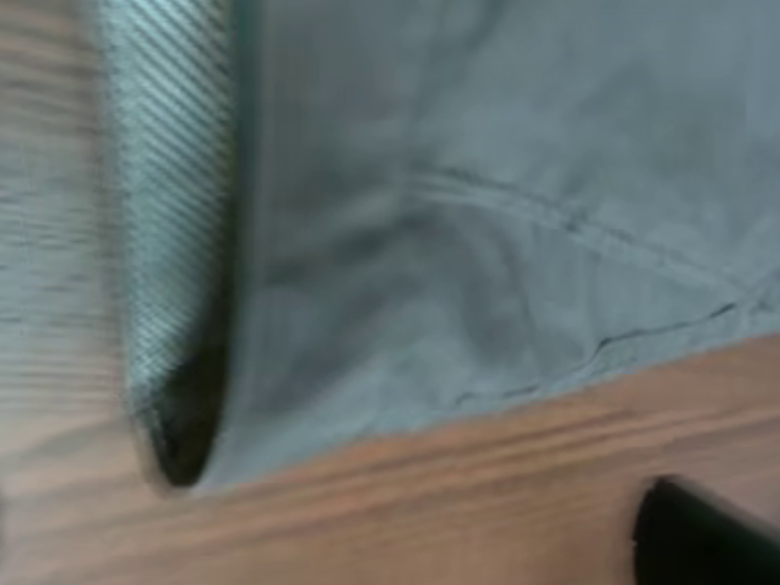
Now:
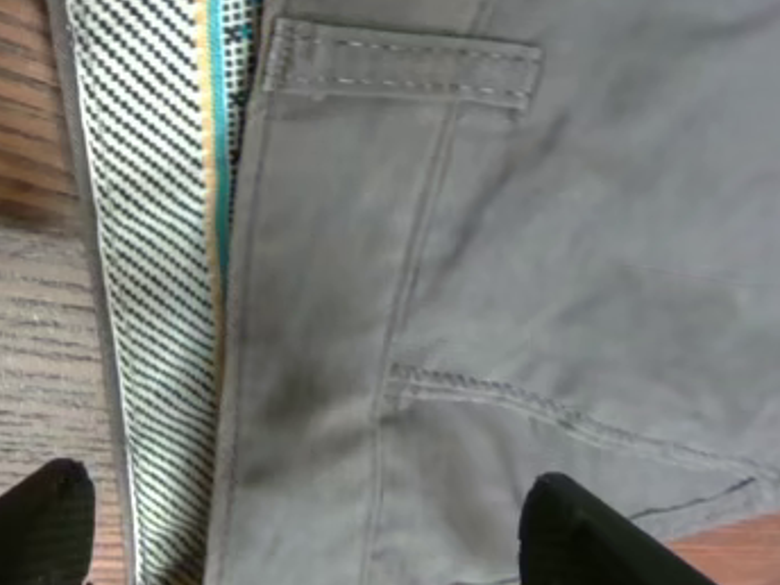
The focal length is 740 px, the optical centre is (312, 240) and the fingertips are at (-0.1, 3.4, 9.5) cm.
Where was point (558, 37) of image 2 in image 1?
out of view
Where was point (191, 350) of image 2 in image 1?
[204, 121]
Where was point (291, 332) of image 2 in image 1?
[307, 106]
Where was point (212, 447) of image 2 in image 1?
[230, 240]
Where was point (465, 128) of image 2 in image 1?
out of view
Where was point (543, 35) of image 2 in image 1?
out of view
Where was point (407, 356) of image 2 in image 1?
[423, 150]
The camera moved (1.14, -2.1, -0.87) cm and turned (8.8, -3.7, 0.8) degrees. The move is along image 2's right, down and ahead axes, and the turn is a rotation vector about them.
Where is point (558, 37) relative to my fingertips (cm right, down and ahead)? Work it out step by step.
Same point in image 1: out of view, so can't triangulate
Estimated depth ≈ 13.5 cm
Right of the camera = (x - centre x) · depth / focal length = (558 - 312) · 13.5 / 740 = 4.5 cm
Down from the camera = (y - centre y) · depth / focal length = (37 - 240) · 13.5 / 740 = -3.7 cm
From the fingertips = (right, down, depth) - fingertips = (4.5, -3.7, 13.5) - (-0.1, 3.4, 9.5) = (4.6, -7.1, 4.0) cm
Between the fingers? no
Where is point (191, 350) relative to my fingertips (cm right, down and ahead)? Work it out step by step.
Same point in image 1: (204, 121)
Lens distortion: small
Without the rotation = (204, 121) rotated by (-8.8, 3.7, -0.8) degrees = (253, 237)
Shift in y = 237 - 350 = -113 px
Pixels from centre = 237 - 240 = -3 px
Depth = (focal length · move down - pixels from centre · move ahead) / shift = (740 · (-2.1) - (-3) · (-0.87)) / (-113) = (-1554 - 2.61) / (-113) = -1556.61 / (-113) = 13.8 cm
Right of the camera = (x - centre x) · depth / focal length = (191 - 312) · 13.8 / 740 = -2.3 cm
Down from the camera = (y - centre y) · depth / focal length = (350 - 240) · 13.8 / 740 = 2.1 cm
From the fingertips = (right, down, depth) - fingertips = (-2.3, 2.1, 13.8) - (-0.1, 3.4, 9.5) = (-2.2, -1.3, 4.3) cm
Between the fingers? no
